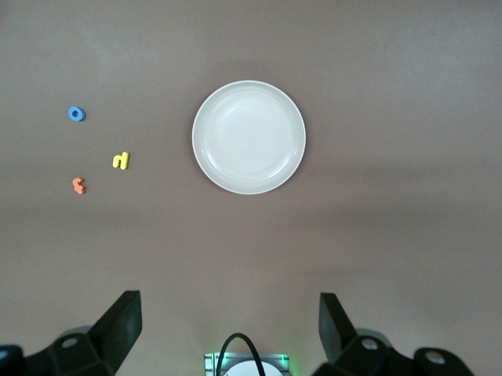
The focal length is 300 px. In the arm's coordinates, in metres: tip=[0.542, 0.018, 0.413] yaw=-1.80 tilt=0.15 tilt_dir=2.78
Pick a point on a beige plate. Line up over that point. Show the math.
Beige plate: at (249, 137)
Where the gripper would land: (249, 162)
Gap right in the picture: about 0.000 m
Gap up in the picture: about 0.046 m
Picture right, in the arm's axes = (cos(yaw), sin(yaw)) = (cos(-1.80), sin(-1.80)) = (-0.227, -0.974)
Picture up, in the arm's axes = (-sin(yaw), cos(yaw)) = (0.974, -0.227)
Move = gap right * picture right + gap up * picture up = 0.000 * (-0.227, -0.974) + 0.046 * (0.974, -0.227) = (0.045, -0.010) m
New position = tip + move = (0.542, 0.018) + (0.045, -0.010) = (0.587, 0.008) m
Length of the move = sqrt(0.045^2 + (-0.010)^2) = 0.046 m
Lined up before the move (within 0.02 m)? 0.046 >= 0.02, so no
